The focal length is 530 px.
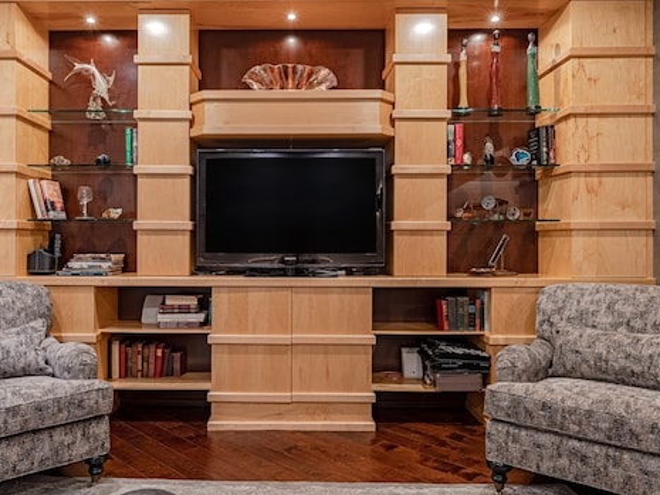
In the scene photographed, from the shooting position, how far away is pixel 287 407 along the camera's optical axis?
317 cm

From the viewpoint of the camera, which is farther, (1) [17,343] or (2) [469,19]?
(2) [469,19]

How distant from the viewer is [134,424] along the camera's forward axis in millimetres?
3176

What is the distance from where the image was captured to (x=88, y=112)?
3.31 meters

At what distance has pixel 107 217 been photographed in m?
3.42

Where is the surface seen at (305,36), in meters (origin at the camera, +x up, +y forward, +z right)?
(1.48, 3.64, -0.17)

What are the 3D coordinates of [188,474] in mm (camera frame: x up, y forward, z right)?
(-1109, 2558, -697)

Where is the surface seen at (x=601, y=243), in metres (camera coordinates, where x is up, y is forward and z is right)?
(0.03, 3.31, 1.63)

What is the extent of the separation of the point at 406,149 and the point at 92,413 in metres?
2.29

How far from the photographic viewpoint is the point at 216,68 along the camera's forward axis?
3.61 m

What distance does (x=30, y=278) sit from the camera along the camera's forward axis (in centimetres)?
304

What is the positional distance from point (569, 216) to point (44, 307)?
3148mm

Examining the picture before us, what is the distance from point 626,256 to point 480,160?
1.05 metres

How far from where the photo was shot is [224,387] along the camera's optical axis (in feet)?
10.4

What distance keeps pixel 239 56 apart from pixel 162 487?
2736 mm

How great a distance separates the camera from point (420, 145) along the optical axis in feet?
10.9

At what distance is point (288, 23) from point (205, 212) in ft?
4.64

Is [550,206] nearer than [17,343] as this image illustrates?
No

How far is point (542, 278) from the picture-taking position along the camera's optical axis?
10.7ft

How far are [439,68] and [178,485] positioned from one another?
276cm
